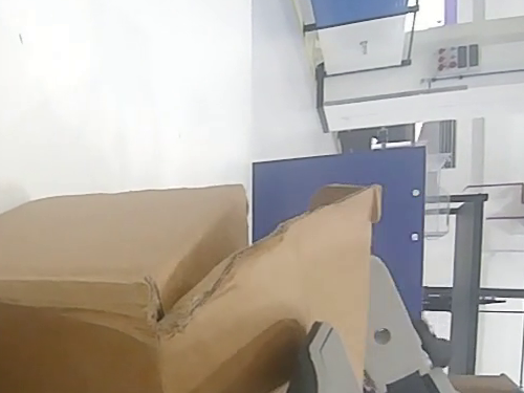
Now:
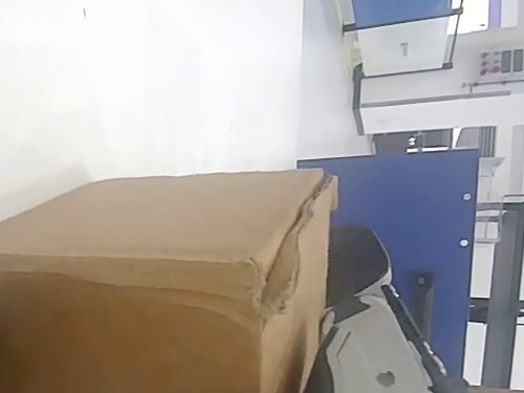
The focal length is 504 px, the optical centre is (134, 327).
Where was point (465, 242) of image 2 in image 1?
[416, 236]
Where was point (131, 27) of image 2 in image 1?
[70, 43]
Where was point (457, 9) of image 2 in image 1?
[413, 7]
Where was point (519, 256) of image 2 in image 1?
[478, 244]
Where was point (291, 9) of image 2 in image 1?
[239, 16]
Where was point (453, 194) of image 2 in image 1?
[402, 190]
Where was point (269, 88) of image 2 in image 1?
[219, 93]
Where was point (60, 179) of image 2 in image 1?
[2, 192]
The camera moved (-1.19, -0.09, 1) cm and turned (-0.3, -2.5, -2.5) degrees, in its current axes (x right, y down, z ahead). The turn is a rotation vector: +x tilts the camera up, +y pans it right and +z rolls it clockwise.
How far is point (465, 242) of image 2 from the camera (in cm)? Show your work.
In image 1: (416, 236)
Lens distortion: too large to triangulate
Depth by eye ≈ 52.8 cm
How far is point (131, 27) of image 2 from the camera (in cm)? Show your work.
In image 1: (70, 43)
Lens distortion: small
Without the rotation = (70, 43) rotated by (0.3, 2.5, 2.5) degrees = (105, 39)
Disparity in x = 105 - 131 = -26 px
Pixels from centre = 105 - 134 = -29 px
Depth = (focal length * move right - pixels from centre * move ahead) / disparity = (504 * (-1.19) - (-29) * 1) / (-26) = (-599.76 - (-29)) / (-26) = -570.76 / (-26) = 22.0 cm
